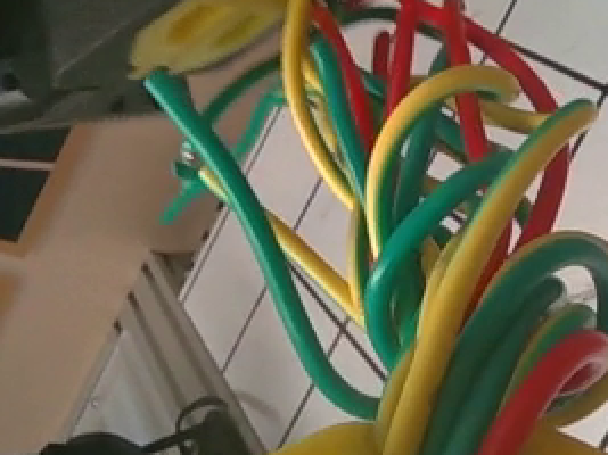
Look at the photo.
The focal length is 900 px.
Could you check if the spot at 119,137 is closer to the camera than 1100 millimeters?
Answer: yes
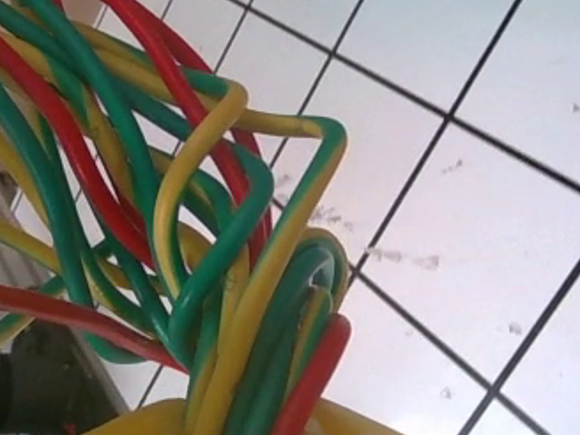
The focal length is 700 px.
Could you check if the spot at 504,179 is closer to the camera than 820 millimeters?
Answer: yes
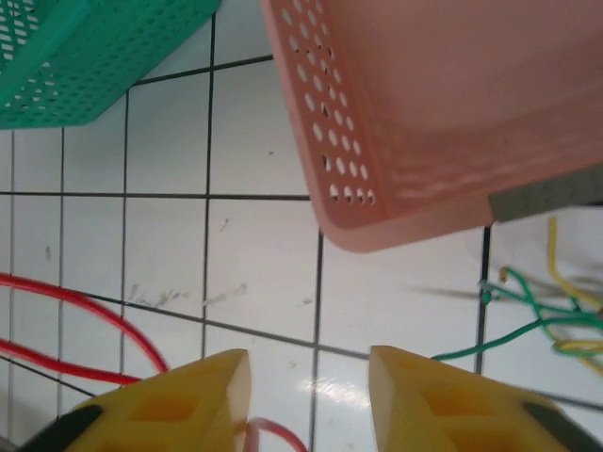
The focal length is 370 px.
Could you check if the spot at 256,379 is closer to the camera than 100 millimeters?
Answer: no
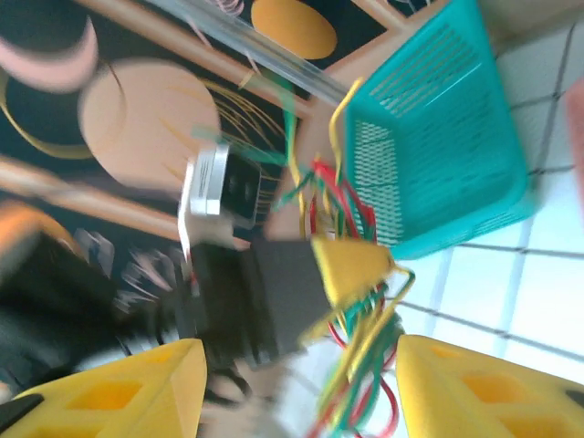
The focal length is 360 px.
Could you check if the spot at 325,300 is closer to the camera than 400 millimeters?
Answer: yes
